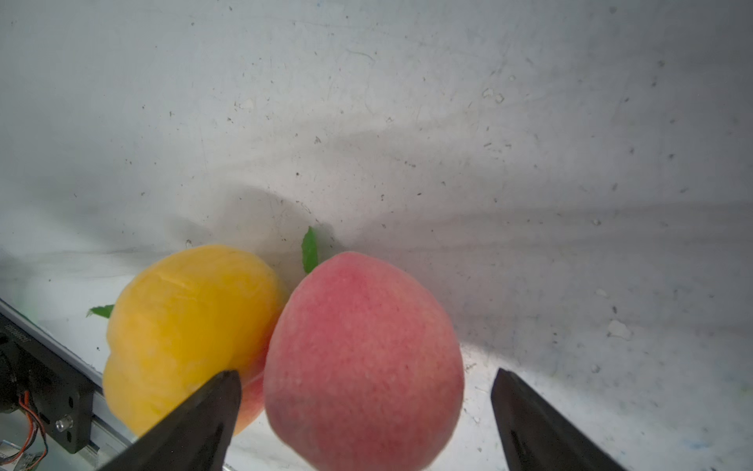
- To grab the yellow peach near (183, 326), should the gripper move toward the left or right side of the image?
- left
- A person stands across from the camera looking straight at it. To that person, is the pink peach near (363, 350) on the right or left side of the yellow peach near (183, 326)?
- left
